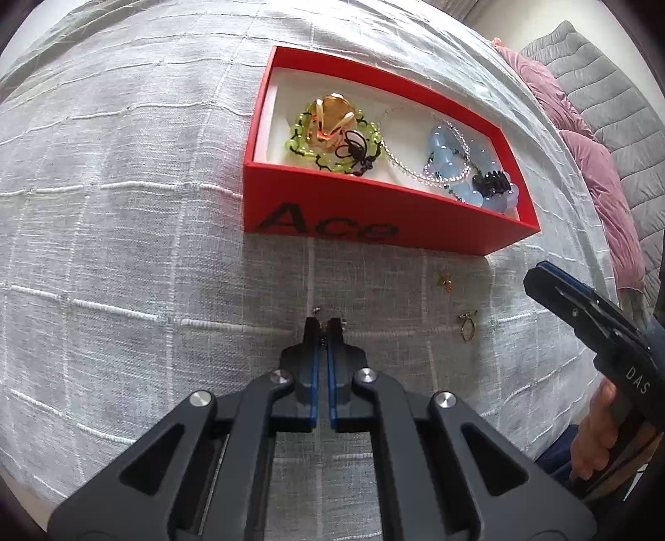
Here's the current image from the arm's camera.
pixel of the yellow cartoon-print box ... Yellow cartoon-print box not visible
point x=193, y=244 depth estimate (centimeters) ... 11.6
point x=240, y=211 range from camera (centimeters) ... 12.9
the small earring @ x=317, y=310 z-depth (centimeters) ... 12.8
depth of the red box @ x=374, y=215 (centimeters) ... 11.3
